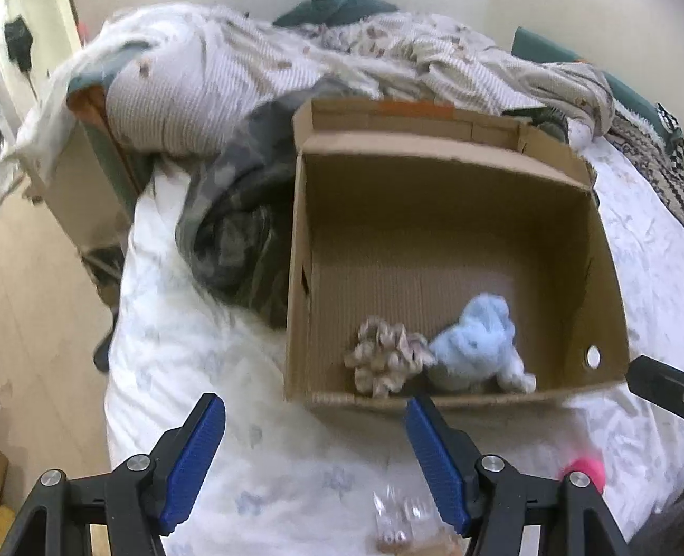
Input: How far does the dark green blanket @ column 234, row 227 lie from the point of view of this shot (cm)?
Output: Roughly 31.3 centimetres
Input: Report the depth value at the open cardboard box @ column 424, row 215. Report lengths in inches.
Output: Roughly 12.7 inches
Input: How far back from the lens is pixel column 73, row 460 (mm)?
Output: Roughly 565 millimetres
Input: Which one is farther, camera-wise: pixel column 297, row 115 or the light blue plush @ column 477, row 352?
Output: Pixel column 297, row 115
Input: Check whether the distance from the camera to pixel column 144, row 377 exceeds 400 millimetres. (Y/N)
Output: N
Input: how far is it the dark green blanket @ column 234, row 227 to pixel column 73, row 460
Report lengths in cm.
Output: Roughly 87.6 centimetres
